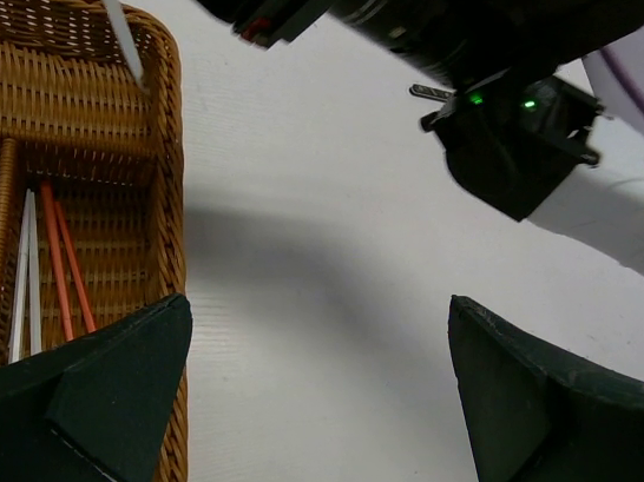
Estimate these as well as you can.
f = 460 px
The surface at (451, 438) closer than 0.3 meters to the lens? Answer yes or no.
no
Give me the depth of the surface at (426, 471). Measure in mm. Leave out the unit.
410
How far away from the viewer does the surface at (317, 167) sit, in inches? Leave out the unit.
18.7
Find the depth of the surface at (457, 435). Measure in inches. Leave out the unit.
17.3
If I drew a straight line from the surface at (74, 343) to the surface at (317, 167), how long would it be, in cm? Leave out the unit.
38.8
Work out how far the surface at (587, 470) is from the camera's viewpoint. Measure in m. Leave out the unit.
0.063
